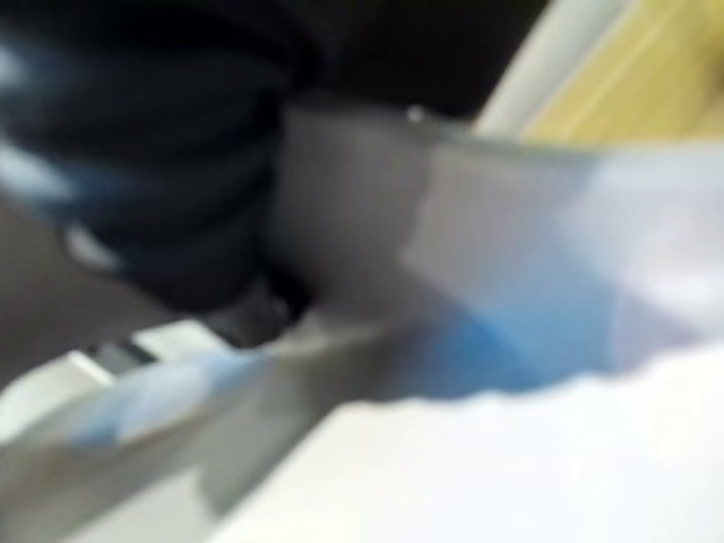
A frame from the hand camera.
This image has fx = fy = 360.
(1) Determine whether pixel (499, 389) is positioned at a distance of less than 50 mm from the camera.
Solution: No
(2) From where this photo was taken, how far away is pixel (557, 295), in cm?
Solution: The depth is 8.8 cm.
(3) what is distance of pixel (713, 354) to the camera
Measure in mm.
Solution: 96 mm or so.
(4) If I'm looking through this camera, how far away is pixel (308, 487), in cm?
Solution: 9.1 cm.
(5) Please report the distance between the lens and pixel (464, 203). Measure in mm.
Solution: Estimated at 82 mm.
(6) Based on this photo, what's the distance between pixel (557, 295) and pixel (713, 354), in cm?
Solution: Approximately 5.1 cm.
